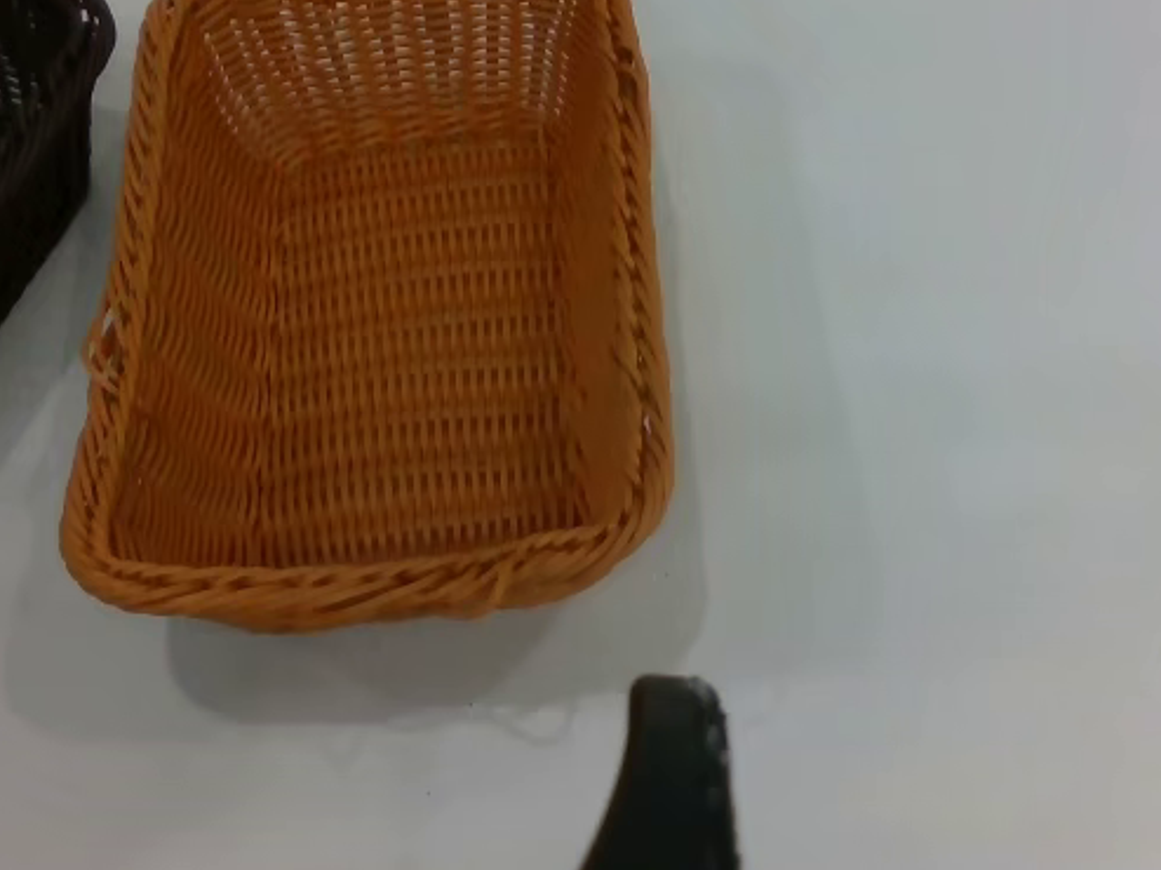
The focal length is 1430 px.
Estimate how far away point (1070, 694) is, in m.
0.47
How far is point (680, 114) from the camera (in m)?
0.63
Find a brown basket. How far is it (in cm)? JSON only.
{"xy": [374, 280], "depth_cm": 60.1}
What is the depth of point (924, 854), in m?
0.45
